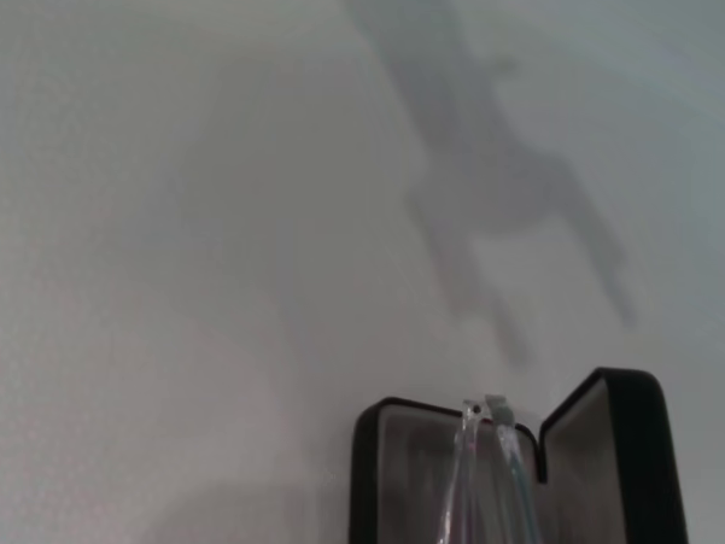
true distance the point at (121, 16) to the point at (708, 411)	0.289 m.
the point at (454, 292) z-depth	0.285 m.
the point at (287, 162) depth estimate	0.278 m.
the point at (291, 273) distance from viewpoint	0.258 m.
